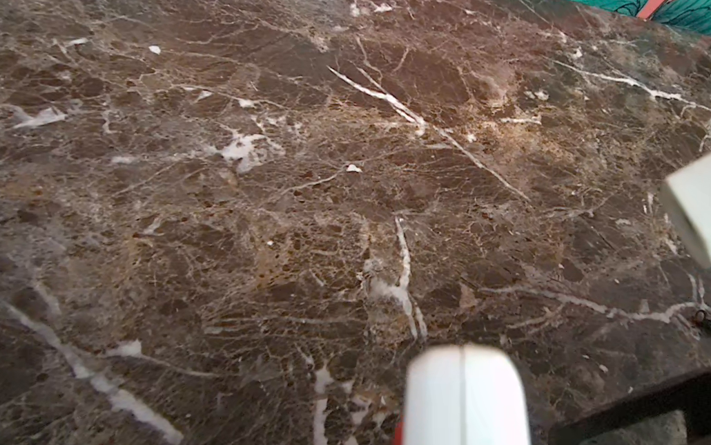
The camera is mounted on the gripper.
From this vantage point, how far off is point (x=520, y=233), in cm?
30.2 cm.
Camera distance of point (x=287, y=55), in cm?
33.6 cm.
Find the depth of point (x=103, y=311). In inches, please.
8.9 in.
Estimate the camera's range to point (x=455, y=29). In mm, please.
410 mm.
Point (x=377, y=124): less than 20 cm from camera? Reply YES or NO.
NO.
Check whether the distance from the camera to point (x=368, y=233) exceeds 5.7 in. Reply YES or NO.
YES.
